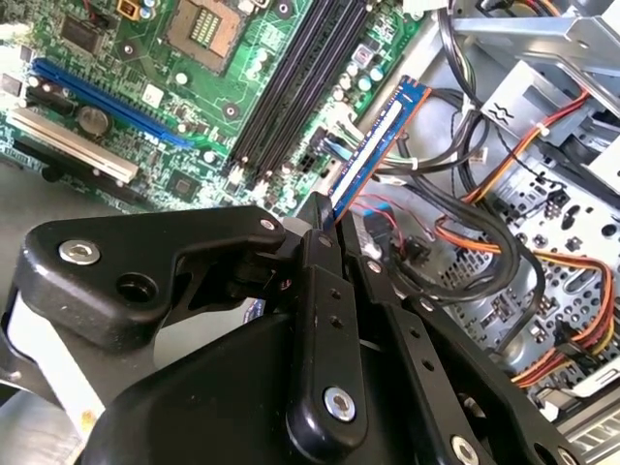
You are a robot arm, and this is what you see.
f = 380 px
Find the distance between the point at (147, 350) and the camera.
Roughly 70 millimetres.

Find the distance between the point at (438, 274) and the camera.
Roughly 352 millimetres.

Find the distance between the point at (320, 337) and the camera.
Roughly 75 millimetres.

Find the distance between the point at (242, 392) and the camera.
Roughly 64 millimetres.

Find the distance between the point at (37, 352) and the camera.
Roughly 68 millimetres.

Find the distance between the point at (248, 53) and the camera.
Roughly 255 millimetres.

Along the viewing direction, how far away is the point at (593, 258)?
Roughly 234 millimetres.

